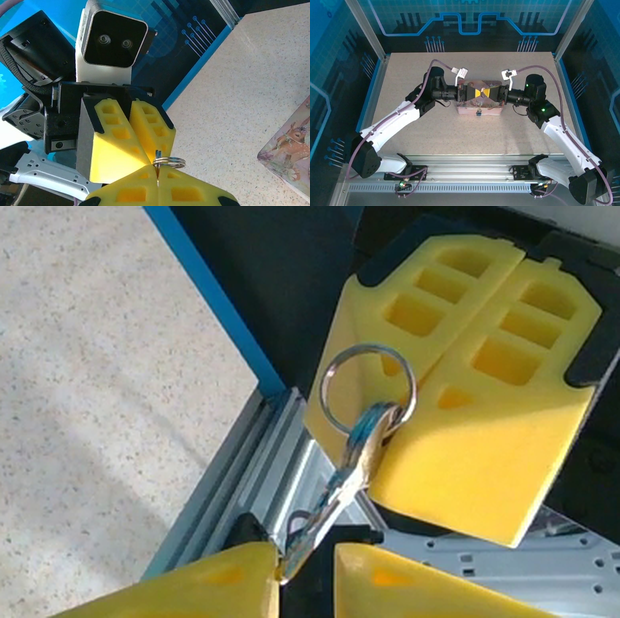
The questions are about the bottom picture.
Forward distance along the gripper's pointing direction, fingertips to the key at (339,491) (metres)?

0.008 m

